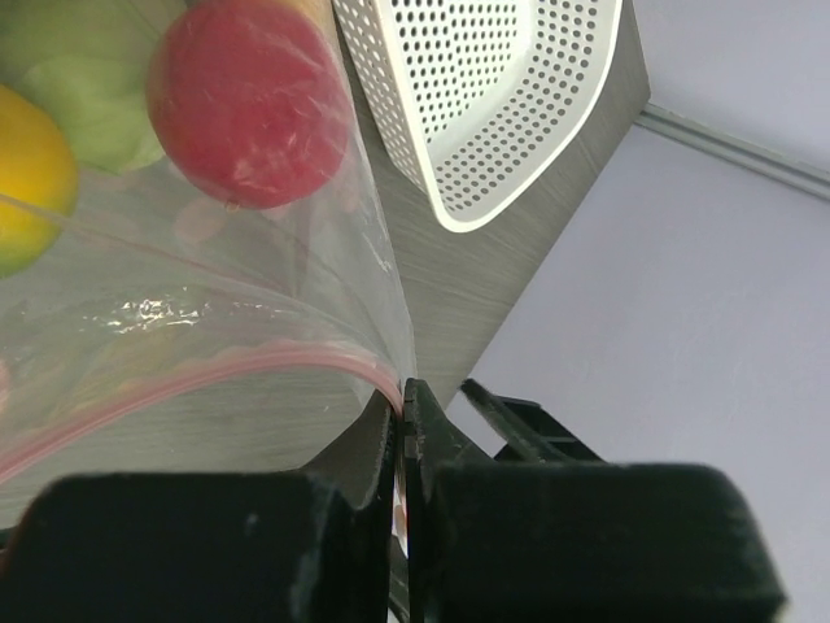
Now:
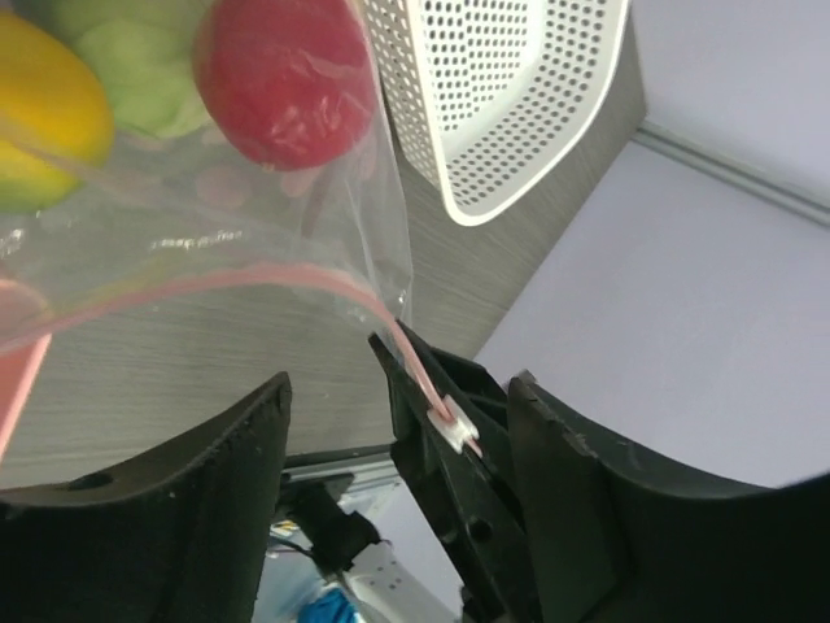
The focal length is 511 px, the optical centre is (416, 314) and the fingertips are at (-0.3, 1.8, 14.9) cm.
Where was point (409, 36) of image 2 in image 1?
[382, 41]
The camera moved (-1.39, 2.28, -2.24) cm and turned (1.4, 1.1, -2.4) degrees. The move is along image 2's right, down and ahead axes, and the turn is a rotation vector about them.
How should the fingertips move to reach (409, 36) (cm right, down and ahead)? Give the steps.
Match in image 1: (382, 41)
Lens distortion: small
Without the rotation = (382, 41) rotated by (-1.4, -1.1, 2.4) degrees = (384, 55)
Shift in x = 384 − 409 = -25 px
Pixels from centre = 384 − 416 = -32 px
Depth = (focal length × move right − pixels from centre × move ahead) / shift = (511 × (-1.39) − (-32) × (-2.24)) / (-25) = (-710.29 − 71.68) / (-25) = -781.97 / (-25) = 31.3 cm
Right of the camera ≈ -0.4 cm
Down from the camera ≈ -17.2 cm
From the fingertips = (right, down, depth) − fingertips = (-0.4, -17.2, 31.3) − (-0.3, 1.8, 14.9) = (-0.1, -19.0, 16.4) cm
Would the fingertips close on that exact spot? no
